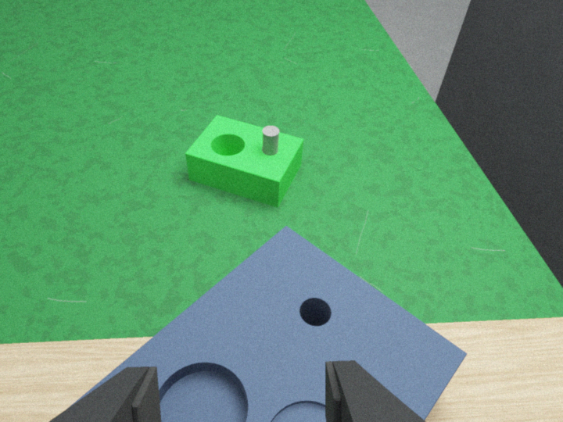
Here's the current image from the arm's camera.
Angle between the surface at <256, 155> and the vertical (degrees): 90
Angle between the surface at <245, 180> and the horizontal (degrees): 90
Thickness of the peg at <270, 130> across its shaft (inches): 0.5
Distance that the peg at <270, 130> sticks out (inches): 0.8
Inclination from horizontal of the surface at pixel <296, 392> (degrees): 0
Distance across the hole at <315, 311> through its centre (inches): 0.7
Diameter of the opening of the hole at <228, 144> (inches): 1.1
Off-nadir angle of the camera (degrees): 42
